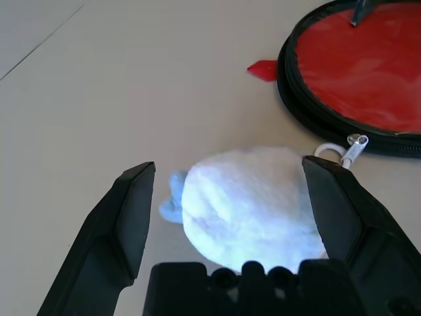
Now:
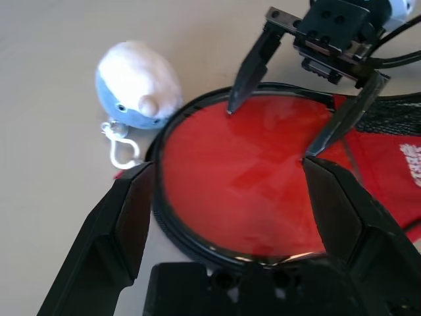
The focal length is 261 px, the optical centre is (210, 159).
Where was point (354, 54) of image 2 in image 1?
out of view
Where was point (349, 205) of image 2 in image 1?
on the gripper
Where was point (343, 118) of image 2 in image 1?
out of view
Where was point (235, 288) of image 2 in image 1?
on the gripper
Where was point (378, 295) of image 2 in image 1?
on the gripper
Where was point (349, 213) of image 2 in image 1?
on the gripper
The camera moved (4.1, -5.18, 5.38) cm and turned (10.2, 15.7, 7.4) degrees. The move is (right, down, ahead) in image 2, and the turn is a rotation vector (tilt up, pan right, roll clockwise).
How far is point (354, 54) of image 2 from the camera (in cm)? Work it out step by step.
Match in image 1: out of view, so can't triangulate
Estimated depth ≈ 17.6 cm
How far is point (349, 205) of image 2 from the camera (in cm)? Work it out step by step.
Match in image 1: it moves with the camera, so can't triangulate
Estimated depth ≈ 7.7 cm
